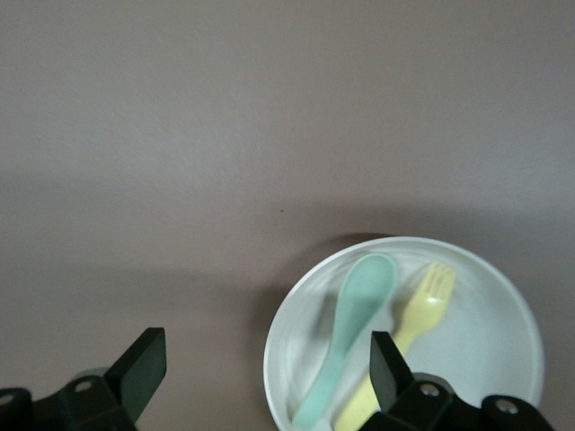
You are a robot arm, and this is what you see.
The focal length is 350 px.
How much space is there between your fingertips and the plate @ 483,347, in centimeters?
Approximately 19.9 cm.

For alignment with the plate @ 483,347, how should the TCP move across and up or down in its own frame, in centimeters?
In the end effector's frame, pointing the fingers straight at the plate @ 483,347 calls for a shift of 16.3 cm to the right and 4.8 cm down.

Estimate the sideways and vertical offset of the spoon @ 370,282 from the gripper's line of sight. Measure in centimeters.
Slide 6.9 cm to the right and 0.8 cm up.

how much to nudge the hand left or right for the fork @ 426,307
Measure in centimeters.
Roughly 11.1 cm to the right.

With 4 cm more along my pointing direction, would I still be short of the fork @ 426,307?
Yep

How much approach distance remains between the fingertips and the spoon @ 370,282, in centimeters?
Estimated 9.4 cm.

